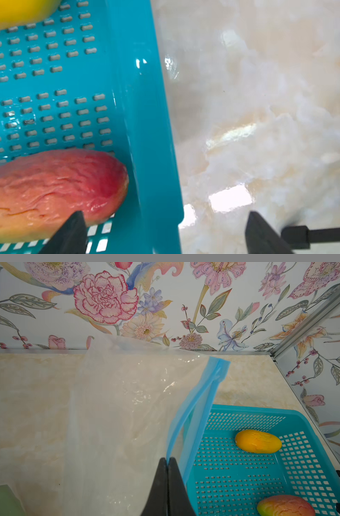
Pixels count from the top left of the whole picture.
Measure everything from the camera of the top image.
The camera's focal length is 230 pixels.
Query: How far must the arm move sideways so the gripper is aligned with the reddish mango at x=42, y=194, in centimetres?
Result: Left by 7.9 centimeters
Query: What's the forward offset of the reddish mango at x=42, y=194 from the fingertips along the tool axis, in centimetres?
Result: Approx. 3.9 centimeters
